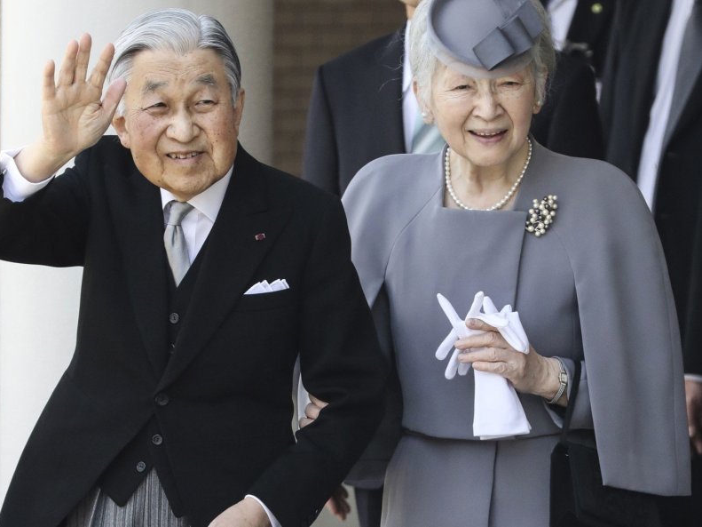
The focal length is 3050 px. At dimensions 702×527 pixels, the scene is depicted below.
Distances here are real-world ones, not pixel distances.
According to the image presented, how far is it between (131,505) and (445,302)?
956 mm

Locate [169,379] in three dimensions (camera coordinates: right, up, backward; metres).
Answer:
(-0.31, -0.20, -5.22)

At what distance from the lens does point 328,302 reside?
17.6 feet

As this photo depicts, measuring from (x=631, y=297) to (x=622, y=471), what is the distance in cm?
34

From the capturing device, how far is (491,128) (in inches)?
236

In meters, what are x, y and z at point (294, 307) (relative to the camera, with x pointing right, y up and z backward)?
(-0.10, -0.08, -5.36)

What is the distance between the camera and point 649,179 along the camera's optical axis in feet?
31.5

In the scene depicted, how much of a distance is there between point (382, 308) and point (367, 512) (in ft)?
4.22

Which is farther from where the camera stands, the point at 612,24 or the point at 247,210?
the point at 612,24

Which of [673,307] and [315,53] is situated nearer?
[673,307]

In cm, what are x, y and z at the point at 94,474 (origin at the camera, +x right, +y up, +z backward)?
(-44, -36, -521)

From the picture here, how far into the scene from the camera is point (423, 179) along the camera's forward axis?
6.44m

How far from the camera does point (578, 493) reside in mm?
5825

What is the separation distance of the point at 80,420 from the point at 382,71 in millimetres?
3114

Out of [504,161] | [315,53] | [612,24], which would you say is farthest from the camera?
[315,53]

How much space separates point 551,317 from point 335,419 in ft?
2.75

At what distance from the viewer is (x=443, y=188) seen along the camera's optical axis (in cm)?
637

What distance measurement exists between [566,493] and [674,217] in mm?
3632

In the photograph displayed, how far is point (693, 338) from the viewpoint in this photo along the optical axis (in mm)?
8846

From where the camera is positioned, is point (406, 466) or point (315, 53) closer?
point (406, 466)

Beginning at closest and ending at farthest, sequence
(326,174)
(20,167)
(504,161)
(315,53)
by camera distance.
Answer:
(20,167) → (504,161) → (326,174) → (315,53)

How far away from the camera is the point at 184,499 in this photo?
5208mm

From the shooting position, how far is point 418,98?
626 centimetres
